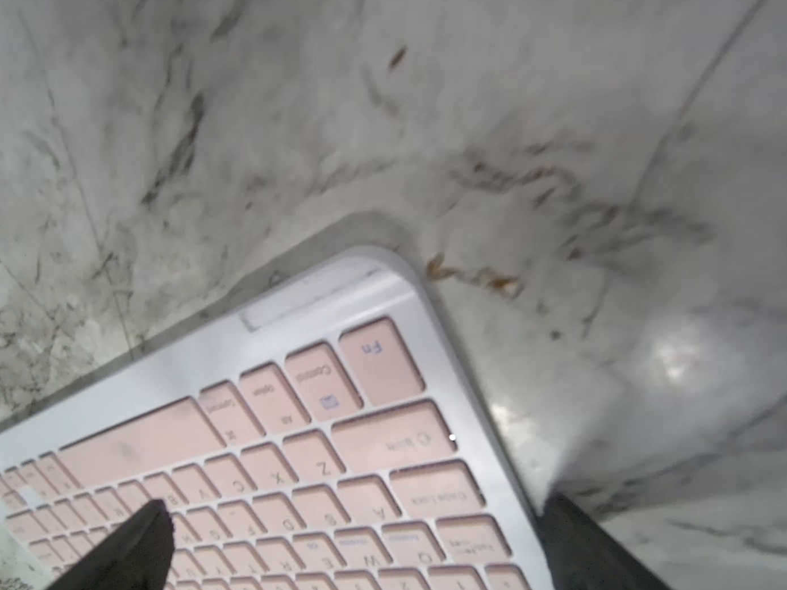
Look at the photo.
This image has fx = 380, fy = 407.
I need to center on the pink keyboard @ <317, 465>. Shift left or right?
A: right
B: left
B
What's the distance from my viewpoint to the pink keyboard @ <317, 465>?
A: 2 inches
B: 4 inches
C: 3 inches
B
